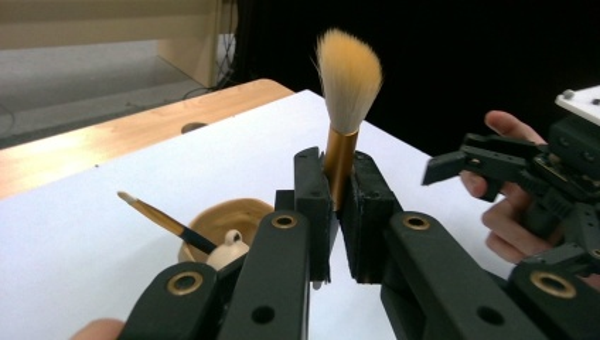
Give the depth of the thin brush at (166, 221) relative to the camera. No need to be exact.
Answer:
Somewhere near 7 inches.
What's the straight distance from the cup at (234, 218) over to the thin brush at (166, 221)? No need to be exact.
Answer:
Straight line: 3 inches.
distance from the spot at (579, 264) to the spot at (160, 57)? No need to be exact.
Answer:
It's about 96 inches.
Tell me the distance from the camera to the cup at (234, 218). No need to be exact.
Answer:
Somewhere near 9 inches.
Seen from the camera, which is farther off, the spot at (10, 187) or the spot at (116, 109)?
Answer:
The spot at (116, 109), by depth.
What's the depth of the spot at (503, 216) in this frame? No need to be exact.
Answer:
Roughly 11 inches.
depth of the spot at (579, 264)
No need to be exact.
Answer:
Estimated at 7 inches.
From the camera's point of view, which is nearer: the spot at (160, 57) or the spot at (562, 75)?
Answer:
The spot at (562, 75) is closer to the camera.
